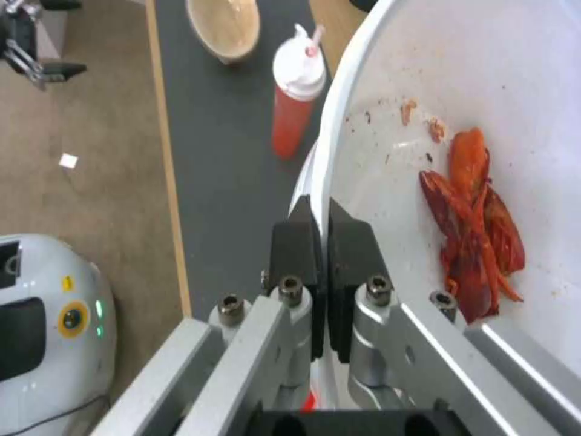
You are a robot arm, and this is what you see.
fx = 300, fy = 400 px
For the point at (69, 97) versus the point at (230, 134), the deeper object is the point at (69, 97).
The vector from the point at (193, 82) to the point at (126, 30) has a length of 1.33 meters.
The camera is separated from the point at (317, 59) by 0.49 meters.
